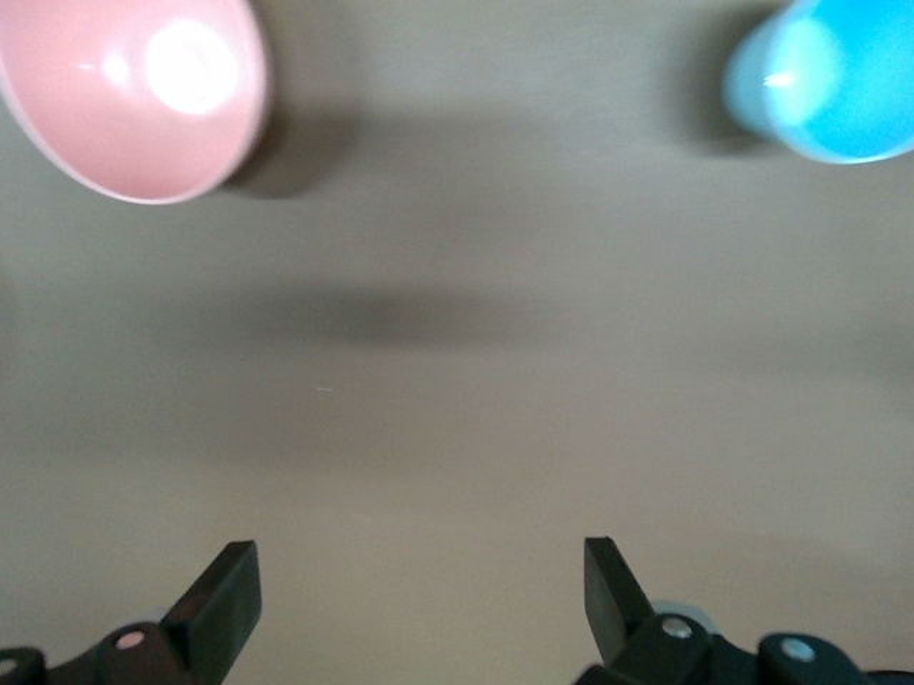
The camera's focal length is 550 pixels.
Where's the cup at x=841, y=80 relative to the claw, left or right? Right
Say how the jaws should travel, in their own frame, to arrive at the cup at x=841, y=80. Right: 0.197 m, up: 0.175 m and forward: 0.122 m
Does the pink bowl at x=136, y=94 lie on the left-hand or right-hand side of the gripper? Left
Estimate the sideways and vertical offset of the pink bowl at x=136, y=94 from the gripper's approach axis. Left: 0.176 m and up: 0.186 m
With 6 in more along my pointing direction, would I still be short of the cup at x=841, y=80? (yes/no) No
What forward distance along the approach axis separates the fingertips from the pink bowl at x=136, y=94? 0.179 m
